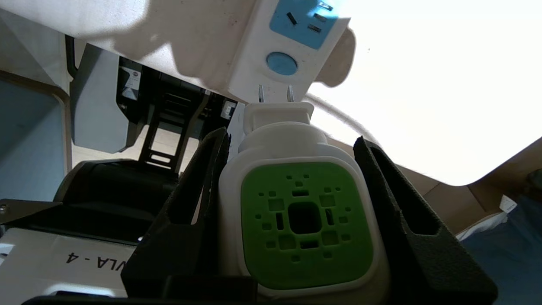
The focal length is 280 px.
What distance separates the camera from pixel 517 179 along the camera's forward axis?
4.901 feet

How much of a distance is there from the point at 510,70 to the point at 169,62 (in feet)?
0.83

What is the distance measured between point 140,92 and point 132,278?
852mm

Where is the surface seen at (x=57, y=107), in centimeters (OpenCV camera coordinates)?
(-80.0, -16.7, 103.4)

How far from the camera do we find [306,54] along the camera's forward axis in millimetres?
162

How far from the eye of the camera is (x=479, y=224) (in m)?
1.22

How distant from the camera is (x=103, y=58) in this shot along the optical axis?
0.70 meters

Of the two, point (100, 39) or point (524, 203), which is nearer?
point (100, 39)

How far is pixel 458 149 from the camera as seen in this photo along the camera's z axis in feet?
0.88

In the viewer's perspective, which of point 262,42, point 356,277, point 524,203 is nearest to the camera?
point 356,277

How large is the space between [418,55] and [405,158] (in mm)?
111

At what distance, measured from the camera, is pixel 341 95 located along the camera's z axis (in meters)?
0.23

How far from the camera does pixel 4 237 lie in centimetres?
27.7

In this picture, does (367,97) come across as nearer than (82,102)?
Yes

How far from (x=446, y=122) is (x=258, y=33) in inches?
7.54

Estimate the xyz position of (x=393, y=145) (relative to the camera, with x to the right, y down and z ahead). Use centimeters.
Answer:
(11.9, -0.7, 26.8)

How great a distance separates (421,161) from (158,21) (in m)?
0.27

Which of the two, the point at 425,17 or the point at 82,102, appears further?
the point at 82,102

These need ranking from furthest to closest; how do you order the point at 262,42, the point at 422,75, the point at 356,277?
the point at 422,75
the point at 262,42
the point at 356,277

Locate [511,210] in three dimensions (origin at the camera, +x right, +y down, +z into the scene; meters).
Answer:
(1.008, 0.243, 1.152)

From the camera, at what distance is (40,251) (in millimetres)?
280

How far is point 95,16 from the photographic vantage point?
18.2 centimetres
